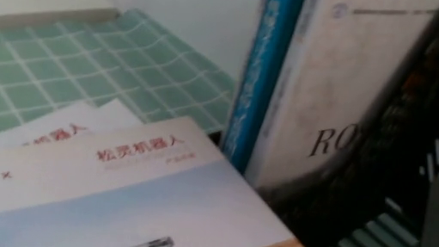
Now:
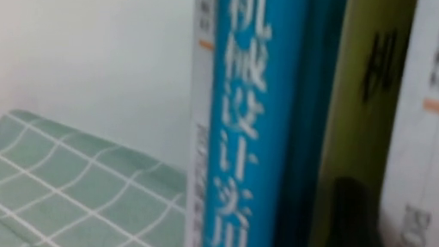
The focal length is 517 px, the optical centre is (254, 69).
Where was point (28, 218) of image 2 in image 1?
[139, 74]
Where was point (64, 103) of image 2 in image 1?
[169, 15]
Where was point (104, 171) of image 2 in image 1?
[185, 63]
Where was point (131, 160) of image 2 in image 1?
[201, 62]
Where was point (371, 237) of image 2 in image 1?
on the gripper
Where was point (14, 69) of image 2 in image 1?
out of view
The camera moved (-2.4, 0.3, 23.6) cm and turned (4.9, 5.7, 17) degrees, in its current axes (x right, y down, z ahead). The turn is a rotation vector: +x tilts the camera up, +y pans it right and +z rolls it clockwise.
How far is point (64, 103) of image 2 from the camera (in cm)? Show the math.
In image 1: (169, 15)
Lens distortion: small
Corrected for the turn = (169, 15) rotated by (-4.9, -5.7, -17) degrees = (110, 93)
Shift in x = 110 - 64 = 46 px
Pixels from centre = 110 - 254 = -144 px
Depth = (focal length * move right - pixels from centre * move ahead) / shift = (517 * (-2.4) - (-144) * 23.6) / 46 = (-1240.8 - (-3398.4)) / 46 = 2157.6 / 46 = 46.9 cm
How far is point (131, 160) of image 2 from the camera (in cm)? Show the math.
In image 1: (201, 62)
Lens distortion: small
Corrected for the turn = (201, 62) rotated by (-4.9, -5.7, -17) degrees = (156, 130)
Shift in y = 130 - 160 = -30 px
Pixels from centre = 130 - 69 = 61 px
Depth = (focal length * move down - pixels from centre * move ahead) / shift = (517 * 0.3 - 61 * 23.6) / (-30) = (155.1 - 1439.6) / (-30) = -1284.5 / (-30) = 42.8 cm
